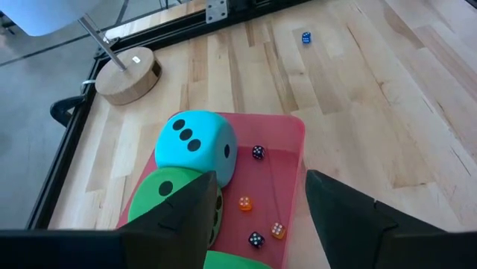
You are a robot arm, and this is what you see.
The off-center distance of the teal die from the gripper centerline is 0.061 m to the left.
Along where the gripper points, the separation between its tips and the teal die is 0.159 m.
